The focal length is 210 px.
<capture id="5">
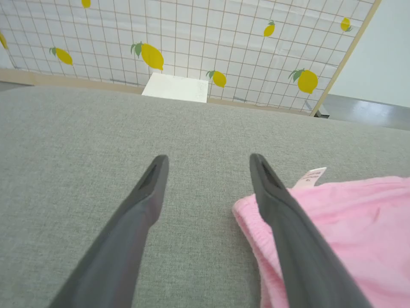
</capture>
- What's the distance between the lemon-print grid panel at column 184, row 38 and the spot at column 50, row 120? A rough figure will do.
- It comes to 57 cm.
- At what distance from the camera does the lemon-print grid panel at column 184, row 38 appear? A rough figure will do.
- 69 cm, roughly.
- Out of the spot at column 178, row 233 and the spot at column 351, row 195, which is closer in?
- The spot at column 178, row 233 is closer to the camera.
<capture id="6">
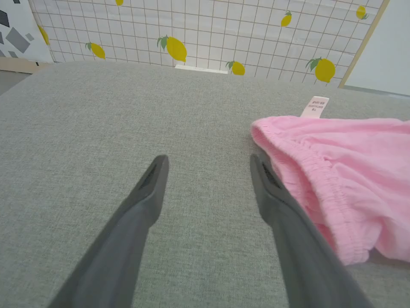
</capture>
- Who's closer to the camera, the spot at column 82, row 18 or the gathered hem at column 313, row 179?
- The gathered hem at column 313, row 179 is closer to the camera.
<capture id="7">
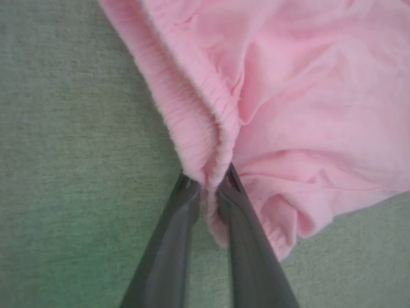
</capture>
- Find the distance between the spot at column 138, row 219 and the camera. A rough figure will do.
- It's 10 cm away.
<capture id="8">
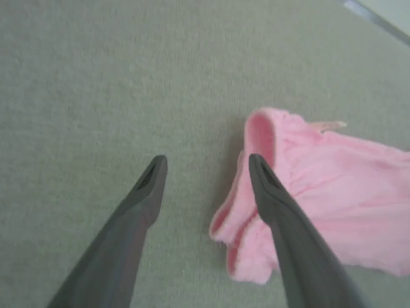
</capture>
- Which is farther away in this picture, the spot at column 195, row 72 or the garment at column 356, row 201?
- The garment at column 356, row 201 is the more distant one.
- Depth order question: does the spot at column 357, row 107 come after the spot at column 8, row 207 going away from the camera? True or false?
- True
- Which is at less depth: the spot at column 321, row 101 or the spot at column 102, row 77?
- It's the spot at column 102, row 77.
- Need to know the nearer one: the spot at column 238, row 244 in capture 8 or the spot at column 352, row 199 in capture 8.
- The spot at column 238, row 244 in capture 8 is in front.
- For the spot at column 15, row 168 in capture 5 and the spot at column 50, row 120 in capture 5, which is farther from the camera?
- The spot at column 50, row 120 in capture 5.
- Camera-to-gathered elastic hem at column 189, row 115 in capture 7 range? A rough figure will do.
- Depth: 10 cm.
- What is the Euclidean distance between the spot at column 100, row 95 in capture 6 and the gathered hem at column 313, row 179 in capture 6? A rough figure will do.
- 28 cm or so.
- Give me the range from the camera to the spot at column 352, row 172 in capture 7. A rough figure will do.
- Somewhere near 13 cm.
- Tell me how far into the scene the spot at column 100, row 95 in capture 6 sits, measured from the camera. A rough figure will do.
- 29 cm from the camera.
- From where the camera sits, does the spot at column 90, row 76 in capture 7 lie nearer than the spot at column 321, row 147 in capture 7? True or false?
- True
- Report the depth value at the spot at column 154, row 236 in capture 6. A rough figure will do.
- Close to 16 cm.
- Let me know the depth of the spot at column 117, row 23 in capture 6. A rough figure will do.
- The depth is 76 cm.
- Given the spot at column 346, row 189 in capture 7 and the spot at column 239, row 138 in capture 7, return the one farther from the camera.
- The spot at column 346, row 189 in capture 7, by depth.
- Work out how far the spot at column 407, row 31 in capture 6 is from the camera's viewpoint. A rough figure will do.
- I'd say 81 cm.
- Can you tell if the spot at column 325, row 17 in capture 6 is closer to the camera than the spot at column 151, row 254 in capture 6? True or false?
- False
